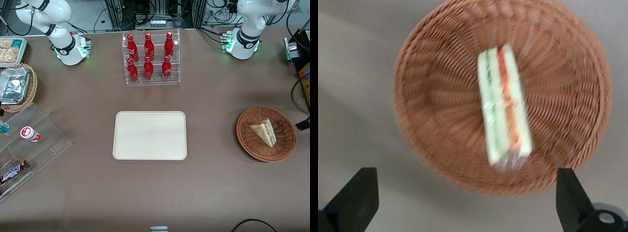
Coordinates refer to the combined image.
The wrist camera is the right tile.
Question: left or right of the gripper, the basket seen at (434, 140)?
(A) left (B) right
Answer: A

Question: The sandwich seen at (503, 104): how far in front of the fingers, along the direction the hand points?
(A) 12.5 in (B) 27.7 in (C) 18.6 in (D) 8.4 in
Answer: D

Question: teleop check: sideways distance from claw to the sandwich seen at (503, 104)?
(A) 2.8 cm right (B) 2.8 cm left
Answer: A

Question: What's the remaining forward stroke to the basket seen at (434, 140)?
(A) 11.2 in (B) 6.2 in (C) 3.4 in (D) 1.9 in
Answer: A

